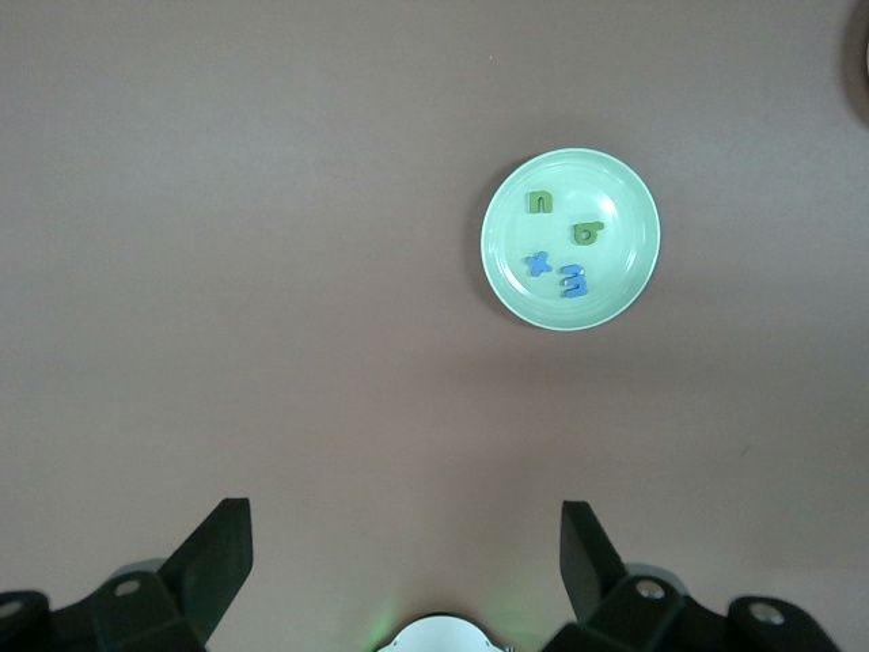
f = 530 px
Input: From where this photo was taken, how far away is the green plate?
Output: 60.0 centimeters
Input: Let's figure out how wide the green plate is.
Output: 19.9 centimeters
